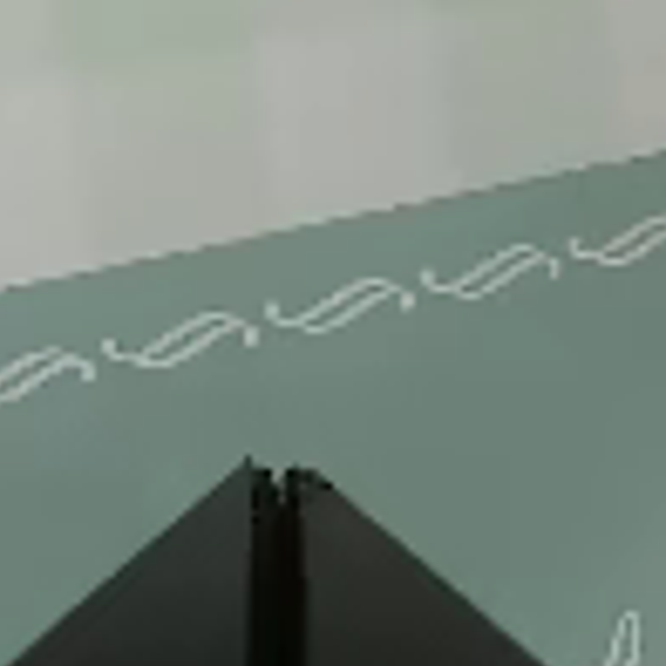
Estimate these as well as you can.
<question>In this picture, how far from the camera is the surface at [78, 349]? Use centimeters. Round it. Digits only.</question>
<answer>33</answer>
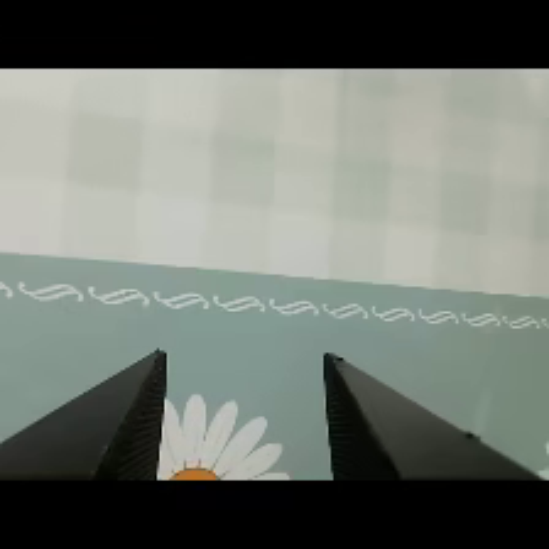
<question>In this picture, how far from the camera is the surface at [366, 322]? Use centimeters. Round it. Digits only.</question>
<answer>37</answer>
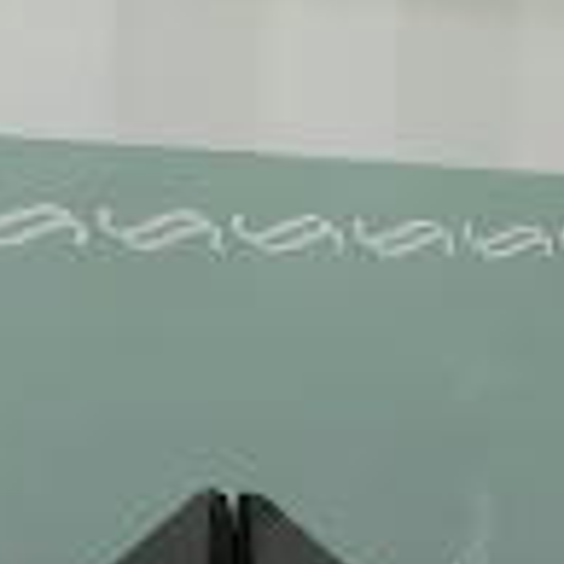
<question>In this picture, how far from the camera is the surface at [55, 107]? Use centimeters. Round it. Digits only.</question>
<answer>30</answer>
